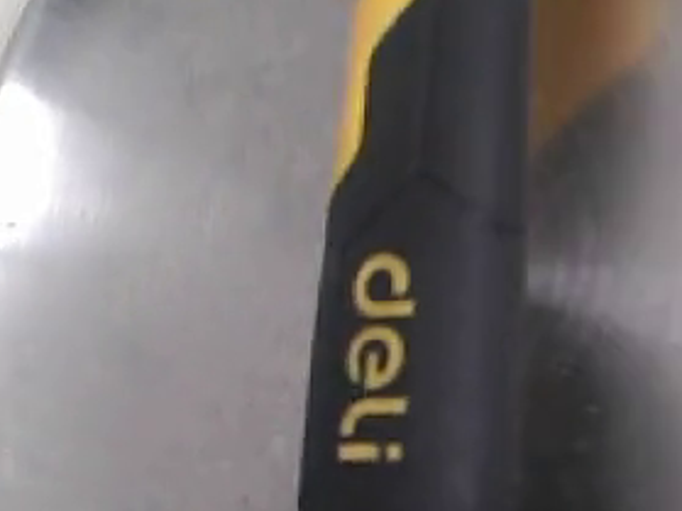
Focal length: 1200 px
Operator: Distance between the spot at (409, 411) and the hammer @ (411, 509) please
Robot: 0.009m
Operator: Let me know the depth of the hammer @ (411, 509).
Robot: 0.111m
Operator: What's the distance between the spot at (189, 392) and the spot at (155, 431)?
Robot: 0.010m
